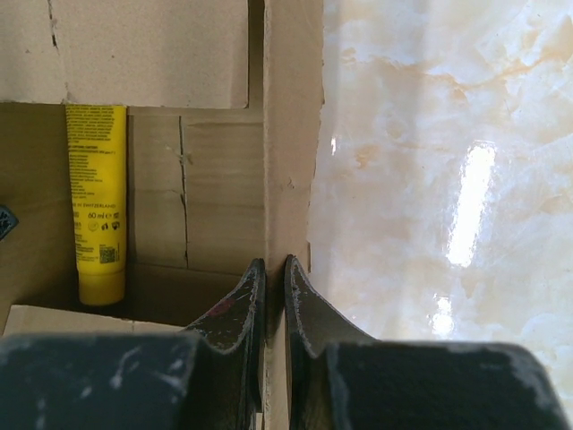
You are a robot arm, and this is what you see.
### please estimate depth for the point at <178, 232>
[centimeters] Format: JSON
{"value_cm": 24.0}

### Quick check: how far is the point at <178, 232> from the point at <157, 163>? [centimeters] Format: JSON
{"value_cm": 4.8}

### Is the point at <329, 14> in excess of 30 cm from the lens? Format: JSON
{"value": false}

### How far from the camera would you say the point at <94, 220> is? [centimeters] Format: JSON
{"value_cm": 22.4}

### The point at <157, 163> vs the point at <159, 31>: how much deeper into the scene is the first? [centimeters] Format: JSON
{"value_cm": 9.8}

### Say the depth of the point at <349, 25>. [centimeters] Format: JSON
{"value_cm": 19.7}

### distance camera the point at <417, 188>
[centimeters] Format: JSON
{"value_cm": 20.8}

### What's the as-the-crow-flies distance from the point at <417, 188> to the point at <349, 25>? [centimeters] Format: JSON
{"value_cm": 10.1}

